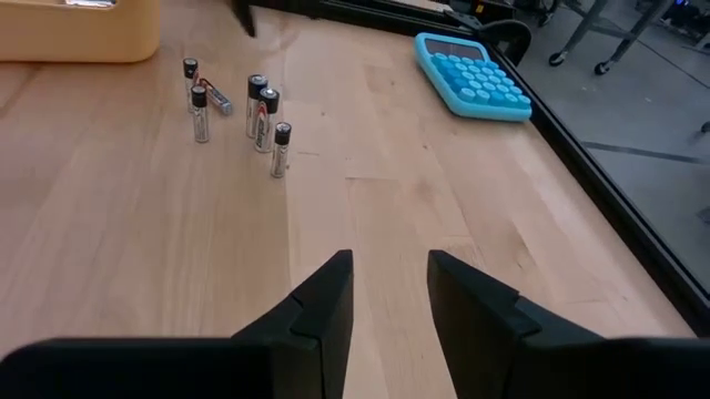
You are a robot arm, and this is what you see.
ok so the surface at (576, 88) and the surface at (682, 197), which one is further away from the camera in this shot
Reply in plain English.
That's the surface at (576, 88).
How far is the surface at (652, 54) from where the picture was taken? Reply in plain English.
Depth: 4.26 metres.
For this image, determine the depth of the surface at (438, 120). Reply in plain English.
The depth is 0.38 metres.
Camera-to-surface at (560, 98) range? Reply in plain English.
Its depth is about 2.71 metres.
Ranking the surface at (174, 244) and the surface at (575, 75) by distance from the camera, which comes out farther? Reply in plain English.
It would be the surface at (575, 75).
